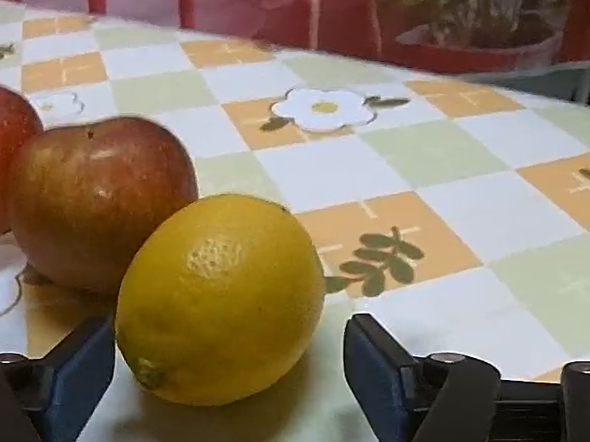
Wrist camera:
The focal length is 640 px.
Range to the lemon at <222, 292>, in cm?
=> Depth: 15.2 cm.
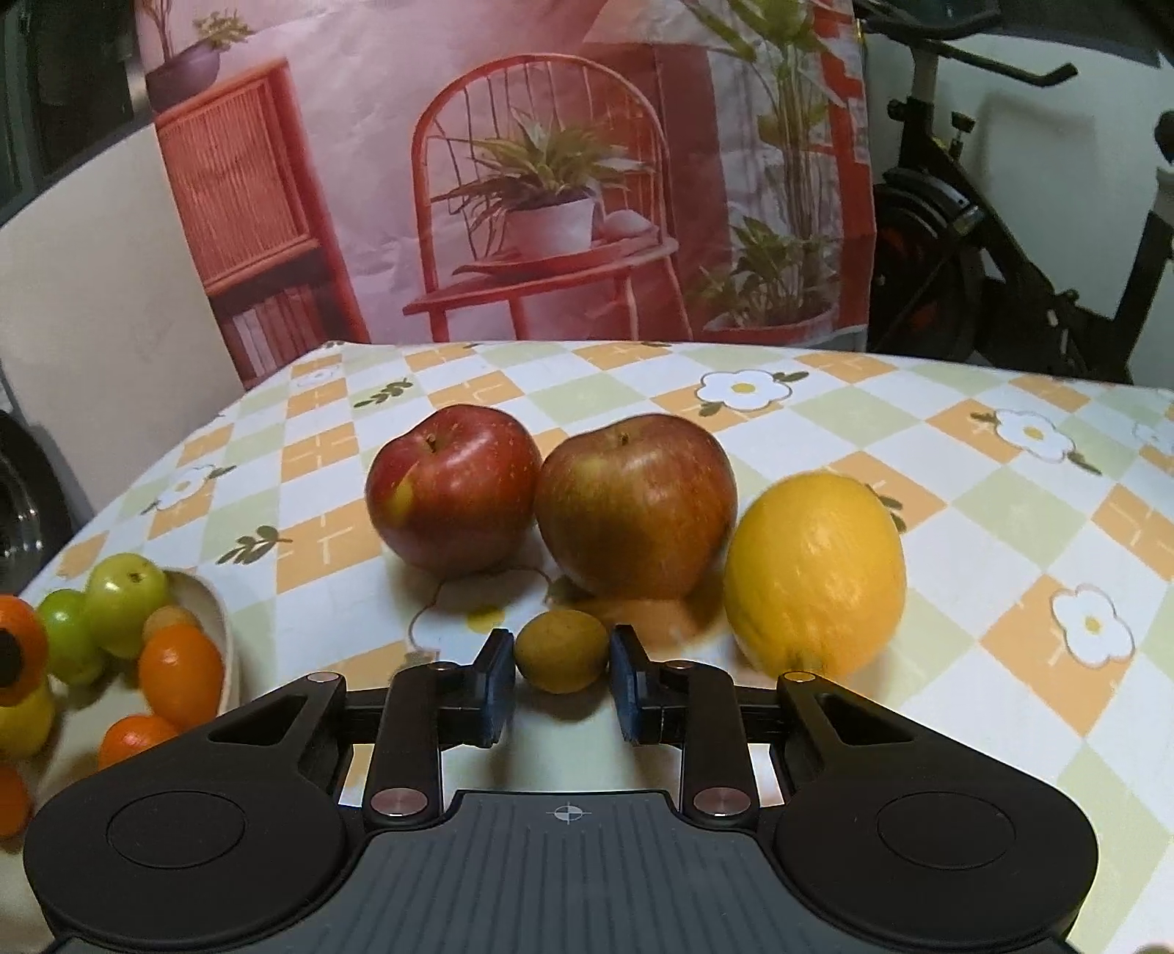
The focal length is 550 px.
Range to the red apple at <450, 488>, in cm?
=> Depth: 17.6 cm.
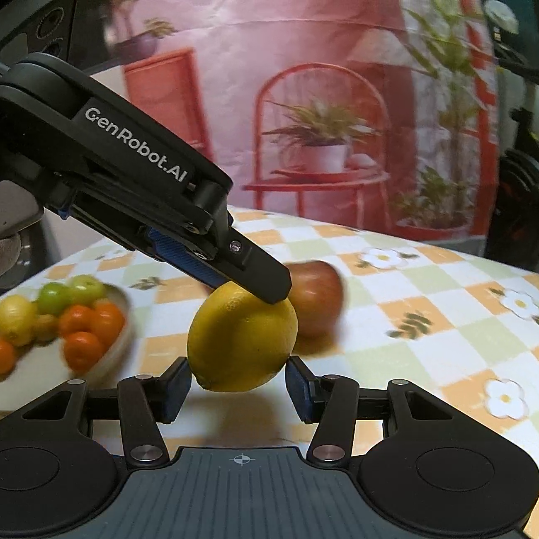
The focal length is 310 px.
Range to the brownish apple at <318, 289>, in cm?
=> Depth: 21.9 cm.
